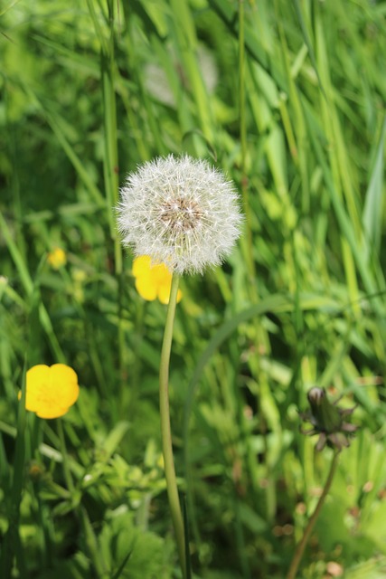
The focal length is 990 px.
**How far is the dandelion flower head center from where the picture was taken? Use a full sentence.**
The dandelion flower head center appears at a camera distance of 0.347 metres.

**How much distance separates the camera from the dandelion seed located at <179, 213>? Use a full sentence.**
The camera sees the dandelion seed located at <179, 213> at a depth of 0.347 metres.

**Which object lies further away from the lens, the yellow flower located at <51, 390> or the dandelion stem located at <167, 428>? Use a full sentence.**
When the yellow flower located at <51, 390> and the dandelion stem located at <167, 428> are compared by camera distance, the farther is the yellow flower.

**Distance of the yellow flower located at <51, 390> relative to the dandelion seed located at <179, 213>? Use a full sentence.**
Measured in 3D, the distance from the dandelion seed located at <179, 213> to the yellow flower located at <51, 390> is 0.101 metres.

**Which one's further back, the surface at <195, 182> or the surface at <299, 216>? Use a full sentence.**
Of the two, the surface at <195, 182> and the surface at <299, 216>, the farther is the surface at <299, 216>.

